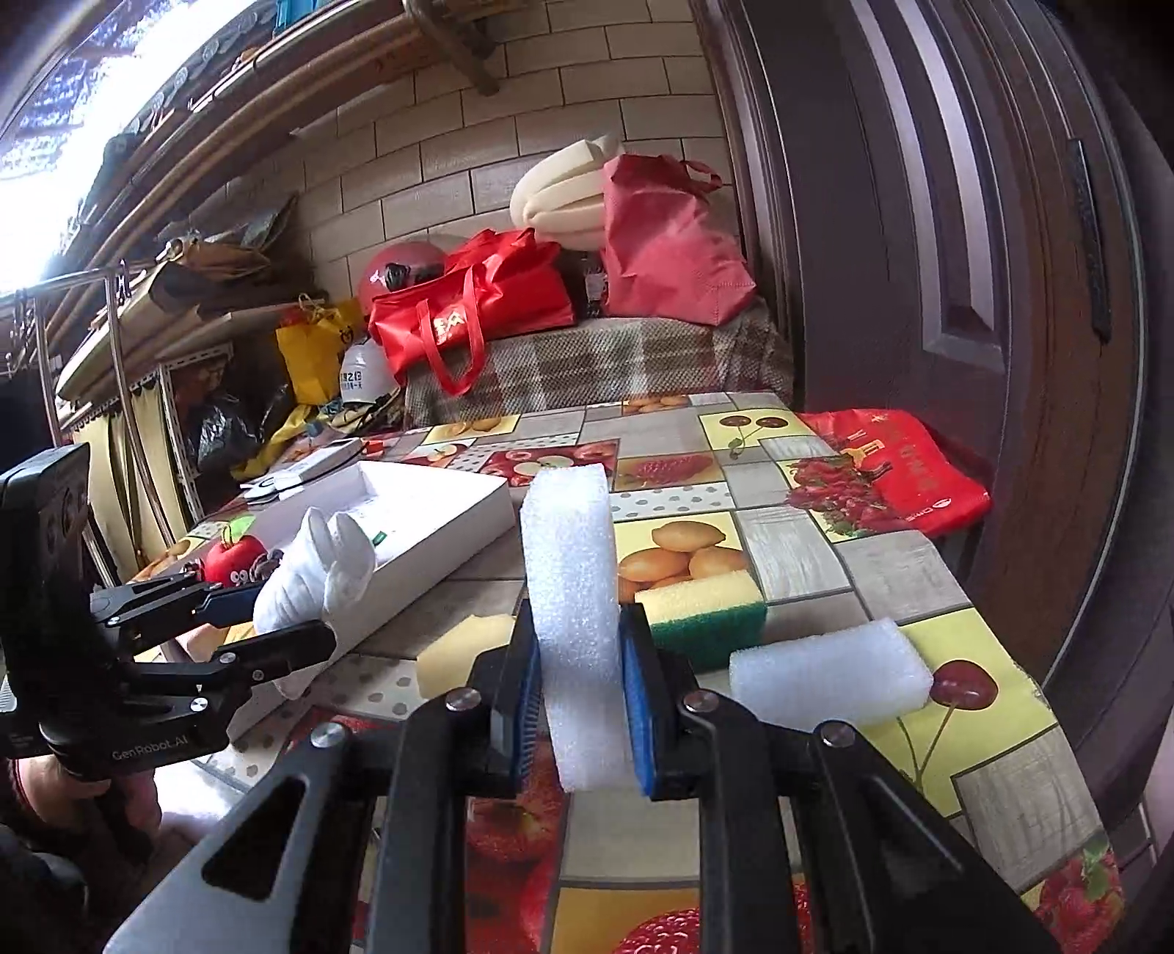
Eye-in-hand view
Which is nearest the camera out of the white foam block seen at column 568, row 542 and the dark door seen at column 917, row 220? The white foam block is closest.
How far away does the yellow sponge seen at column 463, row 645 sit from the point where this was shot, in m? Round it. Its depth is about 0.20 metres.
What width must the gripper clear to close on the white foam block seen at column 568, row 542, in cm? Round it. The white foam block seen at column 568, row 542: about 2 centimetres.
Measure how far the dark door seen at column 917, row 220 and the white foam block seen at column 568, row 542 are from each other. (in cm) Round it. I get 78 centimetres.
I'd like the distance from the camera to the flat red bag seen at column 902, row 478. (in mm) Estimated at 533 millimetres.
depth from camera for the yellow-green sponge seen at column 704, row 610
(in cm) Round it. Roughly 20 centimetres.
